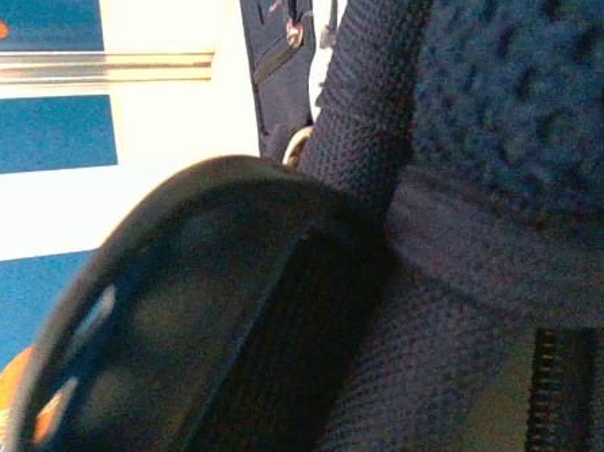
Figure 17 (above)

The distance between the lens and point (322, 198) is 0.054m.
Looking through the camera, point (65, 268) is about 0.665m away.
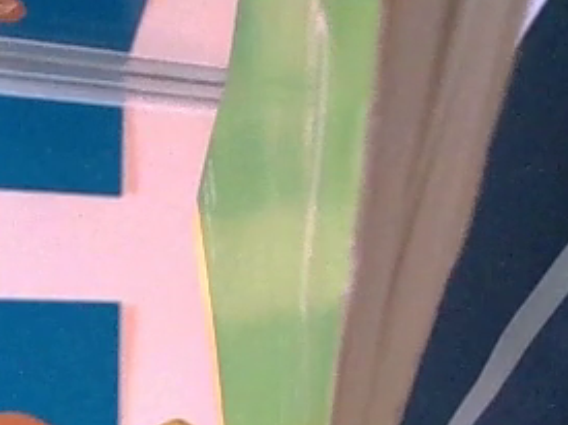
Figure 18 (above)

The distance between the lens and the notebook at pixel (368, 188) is 0.050m.
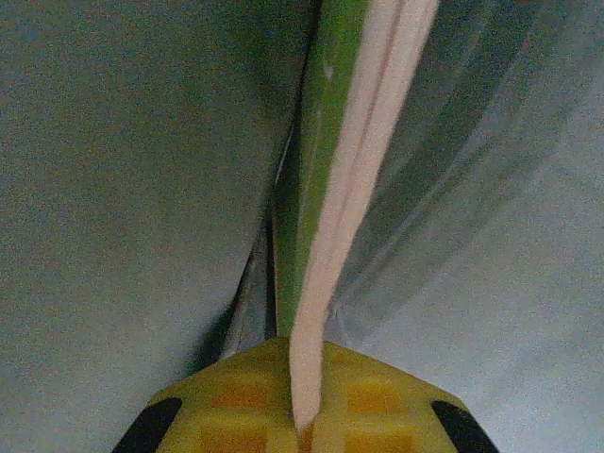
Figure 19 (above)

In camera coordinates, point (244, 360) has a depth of 0.078m.
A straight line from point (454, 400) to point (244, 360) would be 0.041m long.
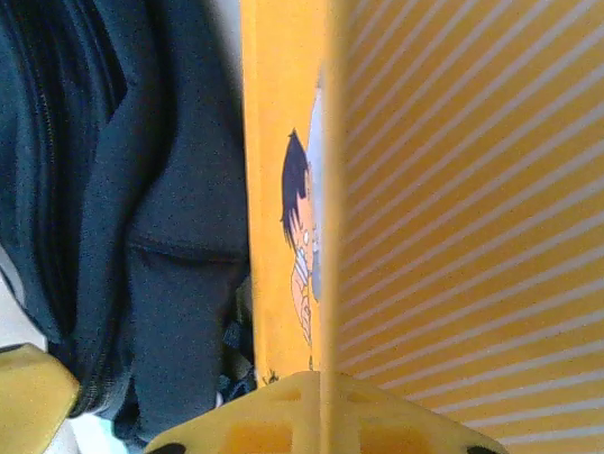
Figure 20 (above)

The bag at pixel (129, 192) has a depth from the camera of 0.154m.
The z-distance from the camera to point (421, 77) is 0.106m.
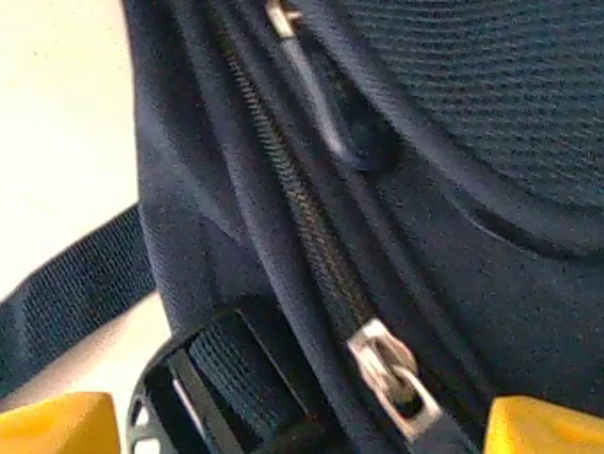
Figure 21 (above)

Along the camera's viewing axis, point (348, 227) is 0.122m out.
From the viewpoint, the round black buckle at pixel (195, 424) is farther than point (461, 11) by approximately 0.021m.
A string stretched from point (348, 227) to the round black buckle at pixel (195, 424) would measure 0.046m.
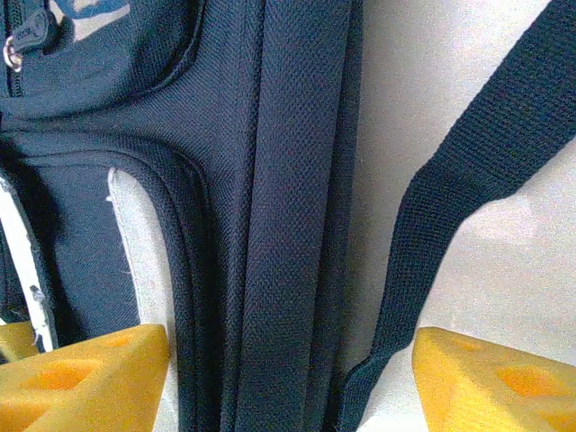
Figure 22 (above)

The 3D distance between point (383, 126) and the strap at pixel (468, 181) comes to 0.034m.
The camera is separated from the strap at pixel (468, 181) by 0.096m.
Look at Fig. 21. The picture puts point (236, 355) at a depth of 0.130m.
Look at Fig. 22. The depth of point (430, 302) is 0.112m.
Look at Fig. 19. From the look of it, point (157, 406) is 0.062m from the camera.
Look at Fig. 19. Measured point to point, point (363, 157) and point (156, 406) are 0.052m apart.
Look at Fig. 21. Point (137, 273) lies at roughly 0.184m from the camera.
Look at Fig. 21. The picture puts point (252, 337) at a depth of 0.130m.
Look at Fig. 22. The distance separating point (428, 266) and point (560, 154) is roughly 0.045m.
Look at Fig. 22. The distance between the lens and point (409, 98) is 0.112m.
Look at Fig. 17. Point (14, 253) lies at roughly 0.651m from the camera.
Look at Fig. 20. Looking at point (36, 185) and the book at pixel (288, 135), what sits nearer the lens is the book at pixel (288, 135).
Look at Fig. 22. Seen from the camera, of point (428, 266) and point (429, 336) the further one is point (428, 266).
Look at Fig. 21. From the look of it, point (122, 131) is 0.196m from the camera.
